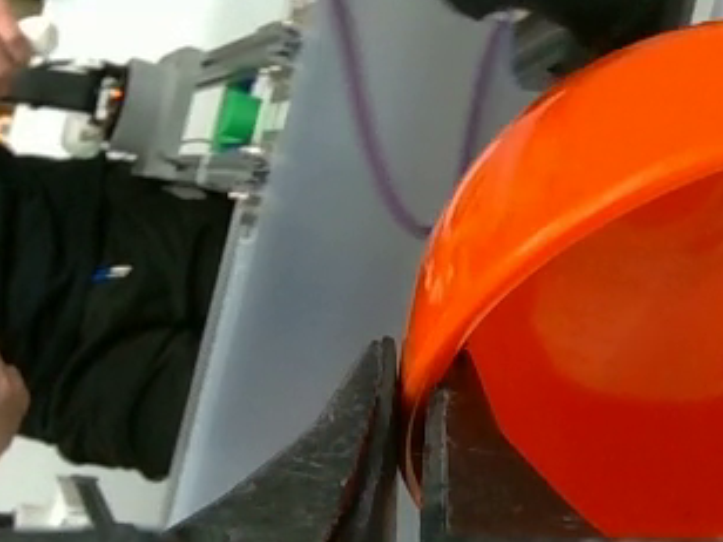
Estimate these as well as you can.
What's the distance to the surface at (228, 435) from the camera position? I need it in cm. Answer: The surface at (228, 435) sits about 77.7 cm away.
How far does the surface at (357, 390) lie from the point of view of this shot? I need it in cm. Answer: The surface at (357, 390) sits about 12.1 cm away.
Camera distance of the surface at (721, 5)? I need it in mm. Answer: It's 362 mm away.
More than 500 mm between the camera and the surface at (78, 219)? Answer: Yes.
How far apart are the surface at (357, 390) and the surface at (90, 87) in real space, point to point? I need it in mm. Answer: 1032 mm or so.
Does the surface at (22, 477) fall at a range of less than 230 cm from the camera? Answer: Yes.
